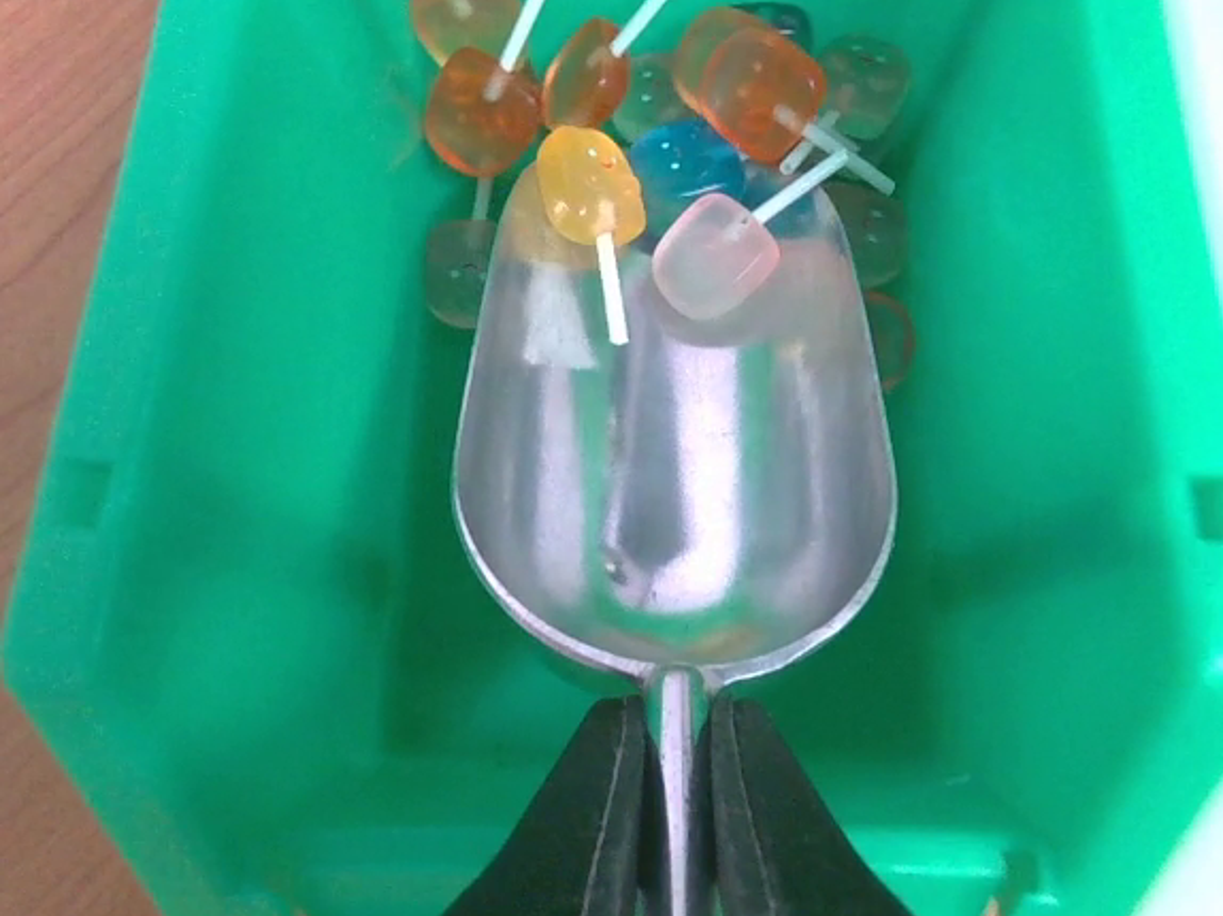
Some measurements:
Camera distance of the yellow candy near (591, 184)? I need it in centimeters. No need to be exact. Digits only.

14

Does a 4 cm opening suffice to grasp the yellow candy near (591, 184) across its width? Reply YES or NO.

YES

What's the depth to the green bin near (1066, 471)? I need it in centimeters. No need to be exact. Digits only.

11

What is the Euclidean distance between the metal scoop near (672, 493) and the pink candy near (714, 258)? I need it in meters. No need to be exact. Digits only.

0.04

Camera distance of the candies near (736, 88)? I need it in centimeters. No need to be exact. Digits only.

14

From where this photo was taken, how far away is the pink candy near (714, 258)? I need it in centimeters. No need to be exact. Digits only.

14

